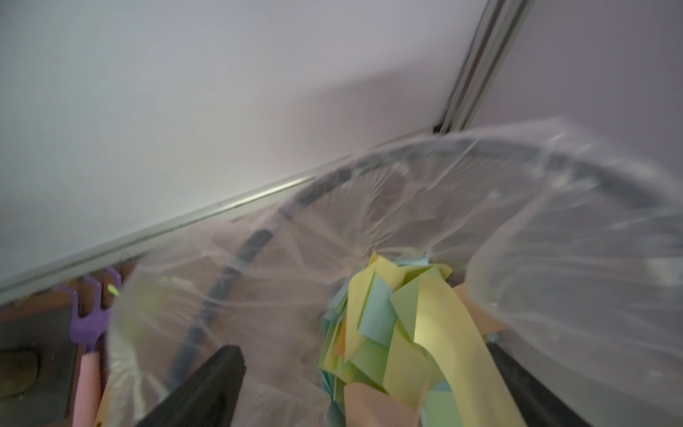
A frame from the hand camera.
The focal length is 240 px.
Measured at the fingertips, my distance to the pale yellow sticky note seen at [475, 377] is 4.2 centimetres.
